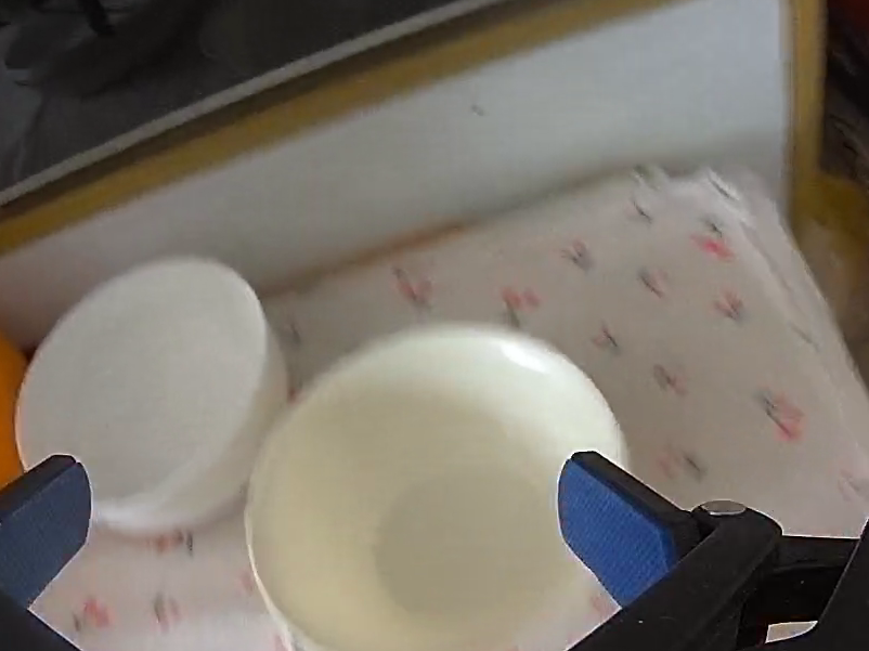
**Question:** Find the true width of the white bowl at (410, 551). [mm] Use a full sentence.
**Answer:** A grasp on the white bowl at (410, 551) requires a jaw opening of about 115 millimetres.

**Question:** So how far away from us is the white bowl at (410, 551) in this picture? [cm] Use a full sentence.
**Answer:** The white bowl at (410, 551) has a depth from the camera of 25.6 centimetres.

